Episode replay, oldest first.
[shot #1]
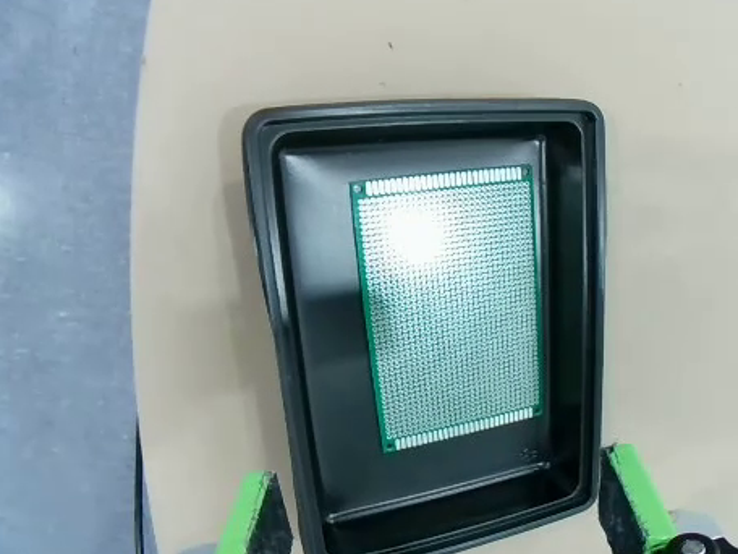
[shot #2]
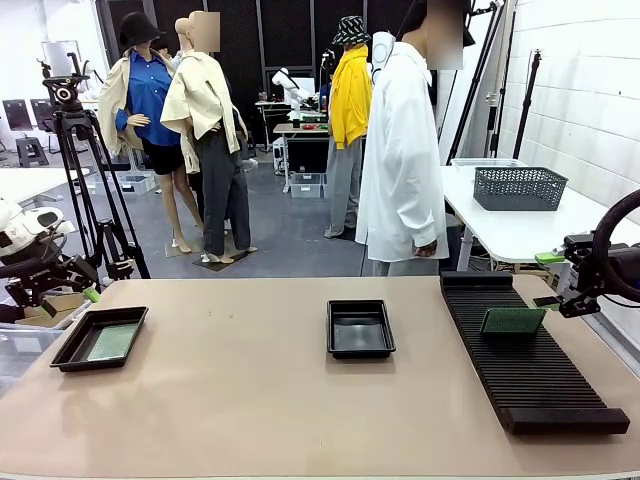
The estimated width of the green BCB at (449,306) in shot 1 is three inches.
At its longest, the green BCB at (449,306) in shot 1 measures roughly five inches.
